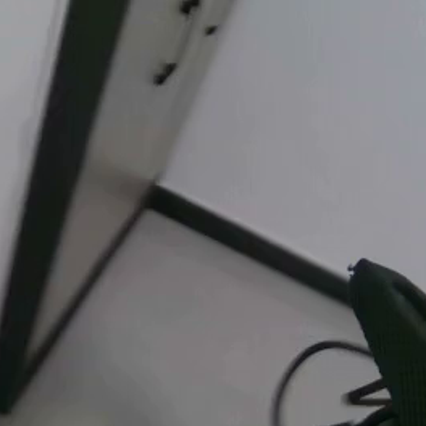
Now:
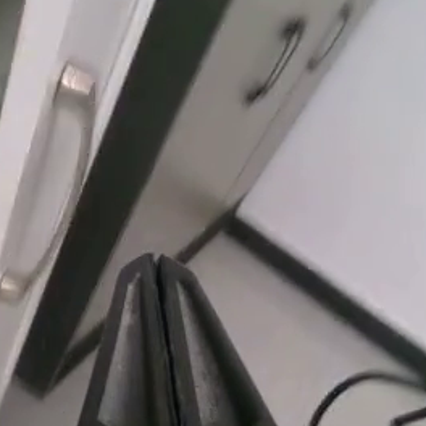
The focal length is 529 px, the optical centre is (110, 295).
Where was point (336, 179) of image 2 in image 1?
[251, 136]
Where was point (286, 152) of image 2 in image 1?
[198, 117]
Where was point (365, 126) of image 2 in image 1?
[269, 80]
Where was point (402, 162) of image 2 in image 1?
[310, 109]
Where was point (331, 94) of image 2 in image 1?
[231, 53]
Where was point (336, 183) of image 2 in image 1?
[251, 139]
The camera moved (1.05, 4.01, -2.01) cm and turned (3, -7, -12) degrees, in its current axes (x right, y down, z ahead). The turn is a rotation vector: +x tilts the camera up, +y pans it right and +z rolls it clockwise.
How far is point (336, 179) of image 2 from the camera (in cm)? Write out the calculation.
Same point in image 1: (251, 136)
Lens distortion: small
Without the rotation = (251, 136) rotated by (-3, 7, 12) degrees = (349, 200)
Disparity in y = 200 - 179 = 21 px
Pixels from centre = 200 - 295 = -95 px
Depth = (focal length × move down - pixels from centre × move ahead) / disparity = (529 × 4.01 - (-95) × (-2.01)) / 21 = (2121.29 - 190.95) / 21 = 1930.34 / 21 = 91.9 cm
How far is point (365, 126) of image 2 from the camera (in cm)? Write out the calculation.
Same point in image 1: (269, 80)
Lens distortion: small
Without the rotation = (269, 80) rotated by (-3, 7, 12) degrees = (379, 147)
Disparity in y = 147 - 126 = 21 px
Pixels from centre = 147 - 295 = -148 px
Depth = (focal length × move down - pixels from centre × move ahead) / disparity = (529 × 4.01 - (-148) × (-2.01)) / 21 = (2121.29 - 297.48) / 21 = 1823.81 / 21 = 86.8 cm
